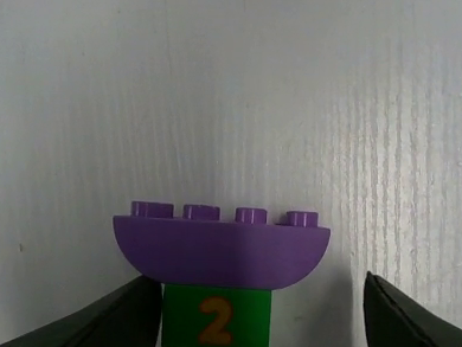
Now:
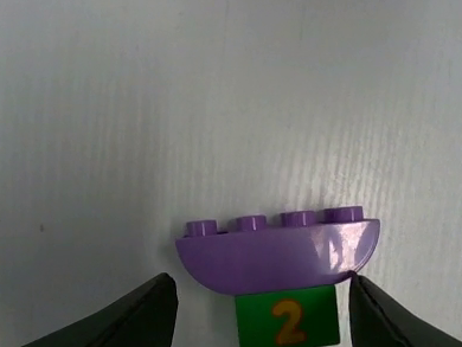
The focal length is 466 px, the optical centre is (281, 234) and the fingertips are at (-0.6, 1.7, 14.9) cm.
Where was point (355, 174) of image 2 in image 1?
[326, 144]
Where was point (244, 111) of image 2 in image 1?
[198, 98]
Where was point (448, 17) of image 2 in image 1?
out of view
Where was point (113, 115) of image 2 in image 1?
[70, 127]
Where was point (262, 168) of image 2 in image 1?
[225, 153]
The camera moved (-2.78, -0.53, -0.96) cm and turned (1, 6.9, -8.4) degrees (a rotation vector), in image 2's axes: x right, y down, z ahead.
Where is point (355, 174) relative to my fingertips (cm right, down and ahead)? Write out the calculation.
Match in image 1: (326, 144)
Lens distortion: small
Without the rotation = (326, 144) rotated by (-1, -6.9, 8.4) degrees = (282, 156)
Disparity in x = 282 - 355 = -73 px
Pixels from centre = 282 - 281 = 1 px
Depth = (focal length * move right - pixels from centre * move ahead) / disparity = (466 * (-2.78) - 1 * (-0.96)) / (-73) = (-1295.48 - (-0.96)) / (-73) = -1294.52 / (-73) = 17.7 cm
Right of the camera = (x - centre x) * depth / focal length = (355 - 281) * 17.7 / 466 = 2.8 cm
Down from the camera = (y - centre y) * depth / focal length = (174 - 234) * 17.7 / 466 = -2.3 cm
From the fingertips = (right, down, depth) - fingertips = (2.8, -2.3, 17.7) - (-0.6, 1.7, 14.9) = (3.4, -4.0, 2.8) cm
Would closing now pinch that exact spot? no
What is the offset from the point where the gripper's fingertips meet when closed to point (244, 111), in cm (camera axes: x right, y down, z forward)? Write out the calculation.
Match in image 1: (198, 98)
Lens distortion: small
Without the rotation = (198, 98) rotated by (-1, -6.9, 8.4) degrees = (160, 88)
Disparity in x = 160 - 244 = -84 px
Pixels from centre = 160 - 281 = -121 px
Depth = (focal length * move right - pixels from centre * move ahead) / disparity = (466 * (-2.78) - (-121) * (-0.96)) / (-84) = (-1295.48 - 116.16) / (-84) = -1411.64 / (-84) = 16.8 cm
Right of the camera = (x - centre x) * depth / focal length = (244 - 281) * 16.8 / 466 = -1.3 cm
Down from the camera = (y - centre y) * depth / focal length = (111 - 234) * 16.8 / 466 = -4.4 cm
From the fingertips = (right, down, depth) - fingertips = (-1.3, -4.4, 16.8) - (-0.6, 1.7, 14.9) = (-0.7, -6.1, 1.9) cm
Would closing now pinch that exact spot? no
